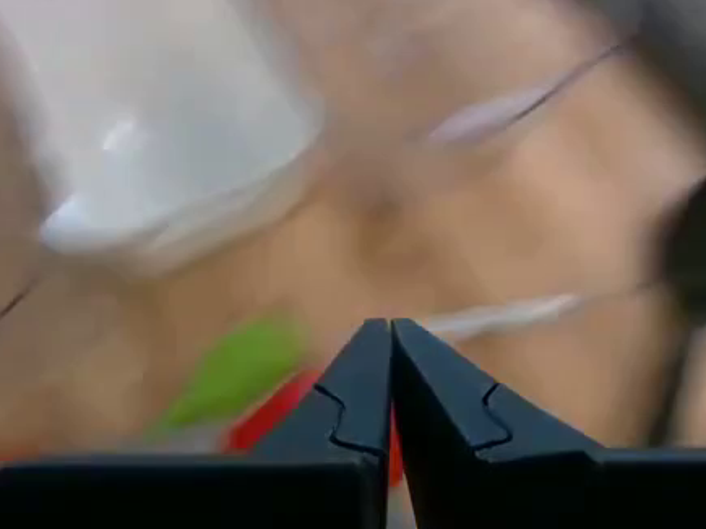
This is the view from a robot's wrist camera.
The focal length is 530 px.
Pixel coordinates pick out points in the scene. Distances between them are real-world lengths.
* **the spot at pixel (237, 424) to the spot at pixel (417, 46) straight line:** 28.8 cm
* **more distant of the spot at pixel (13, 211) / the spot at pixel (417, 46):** the spot at pixel (417, 46)
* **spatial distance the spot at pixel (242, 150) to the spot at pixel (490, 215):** 16.9 cm
